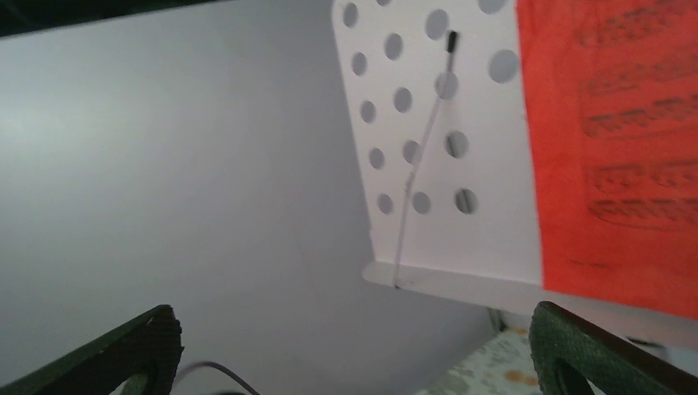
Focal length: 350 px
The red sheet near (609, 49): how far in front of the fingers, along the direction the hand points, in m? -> 0.107
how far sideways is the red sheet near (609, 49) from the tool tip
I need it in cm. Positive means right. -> 11.5
